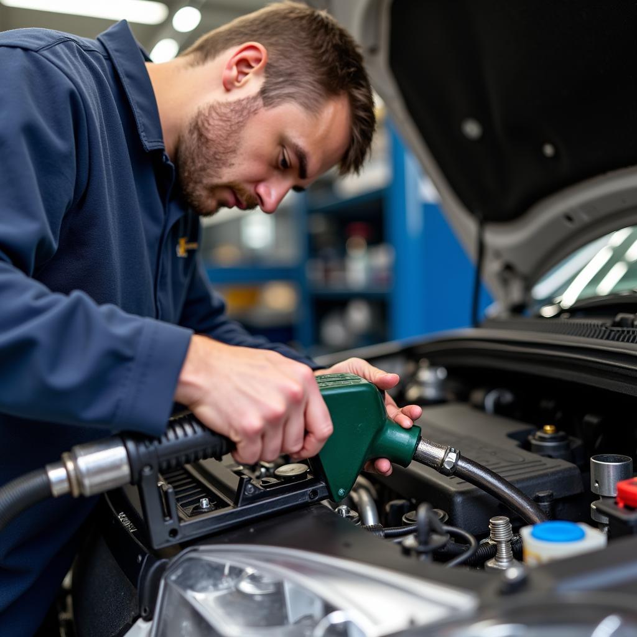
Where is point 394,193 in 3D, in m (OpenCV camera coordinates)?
(0.36, -0.60, 2.94)

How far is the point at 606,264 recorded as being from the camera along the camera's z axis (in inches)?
52.5

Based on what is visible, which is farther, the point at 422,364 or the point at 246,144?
the point at 422,364

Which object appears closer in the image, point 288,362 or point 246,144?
point 288,362

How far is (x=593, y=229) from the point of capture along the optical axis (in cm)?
138

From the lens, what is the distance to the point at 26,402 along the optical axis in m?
0.60

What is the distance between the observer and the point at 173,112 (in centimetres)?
112

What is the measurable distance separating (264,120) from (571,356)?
0.66m

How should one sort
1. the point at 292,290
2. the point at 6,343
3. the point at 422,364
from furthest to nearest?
the point at 292,290
the point at 422,364
the point at 6,343

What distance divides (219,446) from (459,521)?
360mm

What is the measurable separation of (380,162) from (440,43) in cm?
187

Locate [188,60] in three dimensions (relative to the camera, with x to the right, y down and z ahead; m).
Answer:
(-0.25, -0.50, 1.17)

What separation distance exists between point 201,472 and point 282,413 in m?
0.33

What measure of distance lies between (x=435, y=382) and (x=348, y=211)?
2660mm

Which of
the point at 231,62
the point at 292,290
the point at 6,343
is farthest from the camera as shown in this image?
the point at 292,290

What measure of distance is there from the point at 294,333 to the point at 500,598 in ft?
13.4

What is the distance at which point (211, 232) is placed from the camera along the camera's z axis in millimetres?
6246

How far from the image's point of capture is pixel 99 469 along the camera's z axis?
1.96 ft

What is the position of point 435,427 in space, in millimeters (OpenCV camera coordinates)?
(207, 192, 1075)

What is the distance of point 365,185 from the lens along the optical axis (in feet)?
10.9

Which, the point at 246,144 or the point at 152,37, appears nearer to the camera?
the point at 246,144

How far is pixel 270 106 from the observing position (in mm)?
1093

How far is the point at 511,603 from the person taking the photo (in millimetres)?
434
